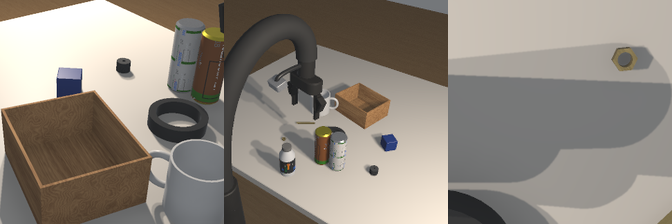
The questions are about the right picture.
sensor-to-point at x=581, y=4 distance: 257mm
the point at x=581, y=188 camera distance: 287mm
the nut at pixel x=629, y=64 / the point at x=493, y=135 distance: 94mm
3D dist the point at x=581, y=188 to the point at x=593, y=91: 65mm
the nut at pixel x=629, y=64 depth estimate: 262mm
the point at x=493, y=135 camera distance: 277mm
the point at x=593, y=91 z-depth: 271mm
